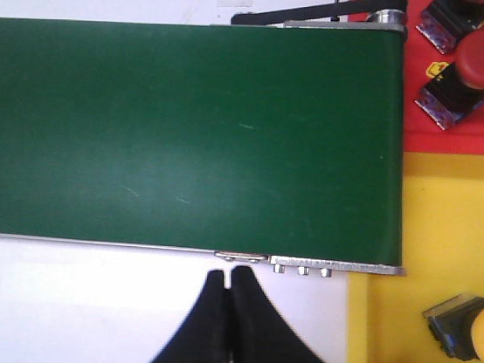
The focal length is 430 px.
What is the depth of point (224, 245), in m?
0.261
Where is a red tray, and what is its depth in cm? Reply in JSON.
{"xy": [482, 134], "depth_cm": 32.4}
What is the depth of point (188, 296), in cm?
32.6
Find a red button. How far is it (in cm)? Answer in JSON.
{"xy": [482, 51], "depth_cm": 26.3}
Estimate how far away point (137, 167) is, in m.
0.275
